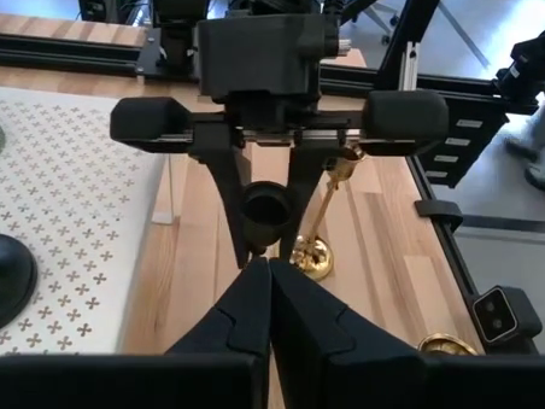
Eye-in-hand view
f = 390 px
<question>Compute the depth of point <312, 126> in camera coordinates. Answer in centimeters. Use a full sentence.</question>
<answer>Measured from the camera, point <312, 126> is 23.9 centimetres away.</answer>
<question>In this picture, how far from the camera is point <461, 70> in centimeters? Use a full sentence.</question>
<answer>From the viewpoint of this photo, point <461, 70> is 295.5 centimetres away.</answer>
<question>Work out how far point <169, 404> is from point <461, 70>. Answer in centimeters. Use a full sentence.</question>
<answer>The distance separating point <169, 404> and point <461, 70> is roughly 336.8 centimetres.</answer>
<question>Which is closer to where the photo was taken from, point <197, 128> or point <473, 321>? Use a full sentence.</question>
<answer>Out of point <197, 128> and point <473, 321>, closest to the camera is point <197, 128>.</answer>
<question>How do point <42, 237> and point <169, 404> compare, which is closer to the camera? Use a full sentence.</question>
<answer>Out of point <42, 237> and point <169, 404>, closest to the camera is point <169, 404>.</answer>
